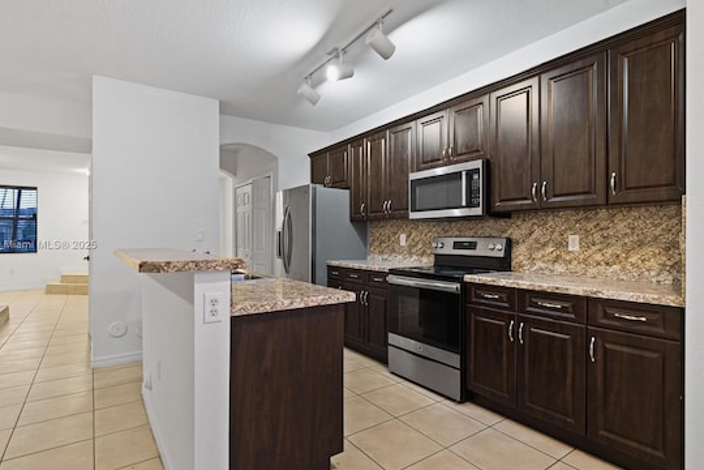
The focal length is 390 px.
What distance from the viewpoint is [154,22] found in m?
2.72

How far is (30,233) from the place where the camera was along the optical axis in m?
8.18

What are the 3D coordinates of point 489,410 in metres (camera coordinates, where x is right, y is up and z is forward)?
(0.93, -1.19, 2.65)

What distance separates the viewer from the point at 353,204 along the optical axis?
440cm

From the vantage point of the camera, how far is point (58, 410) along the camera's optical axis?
2.59 m

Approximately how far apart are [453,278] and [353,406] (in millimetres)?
1122

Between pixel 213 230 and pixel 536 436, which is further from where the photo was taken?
pixel 213 230

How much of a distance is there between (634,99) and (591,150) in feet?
1.06

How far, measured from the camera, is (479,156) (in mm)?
3052

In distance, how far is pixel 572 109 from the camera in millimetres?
2476

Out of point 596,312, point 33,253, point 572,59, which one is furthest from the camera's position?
point 33,253

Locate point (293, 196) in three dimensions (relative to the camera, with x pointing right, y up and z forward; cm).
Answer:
(-65, 43, 444)

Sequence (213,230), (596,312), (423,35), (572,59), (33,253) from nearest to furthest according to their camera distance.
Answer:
(596,312)
(572,59)
(423,35)
(213,230)
(33,253)

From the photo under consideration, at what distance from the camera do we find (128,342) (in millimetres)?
3717

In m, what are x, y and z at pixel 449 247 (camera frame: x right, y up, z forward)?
(0.87, -0.11, 3.56)

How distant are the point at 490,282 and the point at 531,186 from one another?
2.39ft

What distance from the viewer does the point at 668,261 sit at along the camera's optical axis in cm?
231

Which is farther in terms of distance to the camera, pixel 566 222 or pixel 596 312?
pixel 566 222

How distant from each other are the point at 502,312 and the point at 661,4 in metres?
2.04

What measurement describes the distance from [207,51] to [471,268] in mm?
2763

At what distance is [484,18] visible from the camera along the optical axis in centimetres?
268

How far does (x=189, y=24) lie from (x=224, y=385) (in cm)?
246

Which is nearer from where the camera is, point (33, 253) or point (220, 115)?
point (220, 115)
